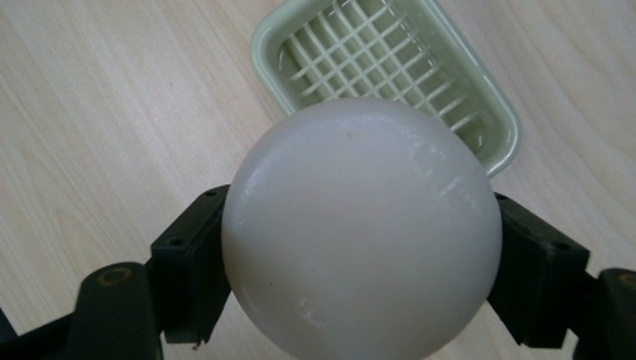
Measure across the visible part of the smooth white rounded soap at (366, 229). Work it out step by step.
True span ≈ 6.4 cm
Edges: (222, 229), (500, 229)
Span in the image = 500 − 222 = 278 px
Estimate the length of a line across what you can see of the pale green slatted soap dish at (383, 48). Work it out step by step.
True span ≈ 11.8 cm
Edges: (260, 25), (508, 102)
Span in the image = √((508 − 260)² + (102 − 25)²) = 260 px
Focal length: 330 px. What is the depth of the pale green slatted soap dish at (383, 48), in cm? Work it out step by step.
Depth = focal length × true span ÷ span in the image = 330 × 11.8 ÷ 260 = 15.0 cm
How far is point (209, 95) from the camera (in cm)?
18.8
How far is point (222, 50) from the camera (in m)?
0.185
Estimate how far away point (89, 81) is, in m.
0.193
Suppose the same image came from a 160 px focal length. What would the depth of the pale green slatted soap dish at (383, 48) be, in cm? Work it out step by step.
Depth = focal length × true span ÷ span in the image = 160 × 11.8 ÷ 260 = 7.3 cm
